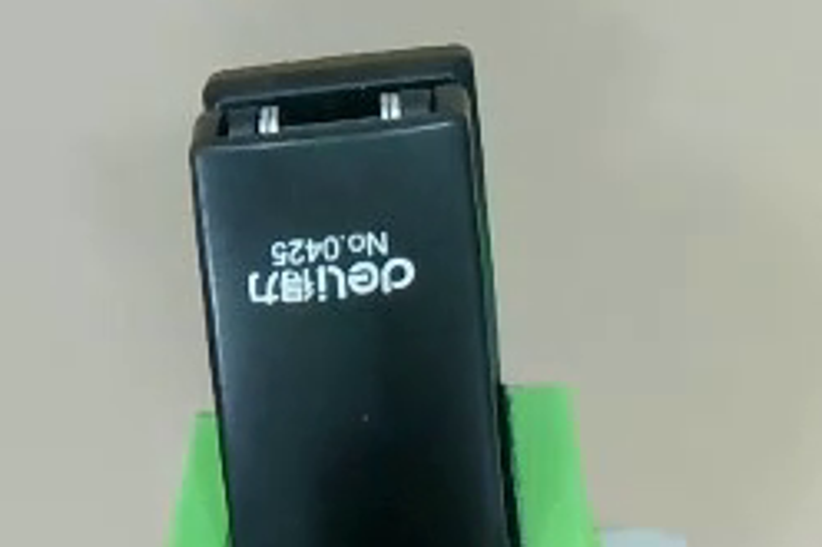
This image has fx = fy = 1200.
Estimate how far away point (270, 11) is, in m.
0.339
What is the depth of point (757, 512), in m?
0.362
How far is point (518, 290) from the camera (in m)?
0.352
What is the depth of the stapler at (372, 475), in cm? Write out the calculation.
Real size ≈ 2.7 cm
Edges: (224, 485), (508, 466)
Apparent size = √((508 - 224)² + (485 - 466)²) = 285 px
Distance = focal length · real size / apparent size = 1200 · 2.7 / 285 = 11.4 cm
